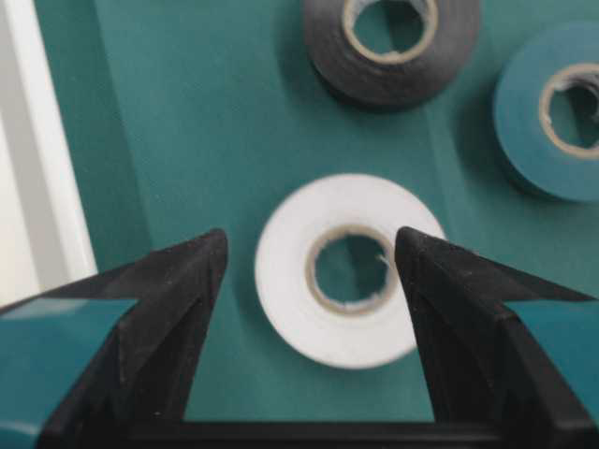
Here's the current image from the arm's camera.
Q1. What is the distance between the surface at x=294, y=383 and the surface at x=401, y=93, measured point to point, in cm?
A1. My estimate is 12.7 cm.

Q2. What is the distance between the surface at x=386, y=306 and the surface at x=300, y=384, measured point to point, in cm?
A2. My estimate is 5.2 cm.

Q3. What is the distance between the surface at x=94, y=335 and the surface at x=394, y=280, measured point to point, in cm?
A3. My estimate is 15.8 cm.

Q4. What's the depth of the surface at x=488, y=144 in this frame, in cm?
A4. It's 24.9 cm away.

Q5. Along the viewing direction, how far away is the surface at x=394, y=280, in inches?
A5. Somewhere near 9.2 in.

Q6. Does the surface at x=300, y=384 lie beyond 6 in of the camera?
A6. yes

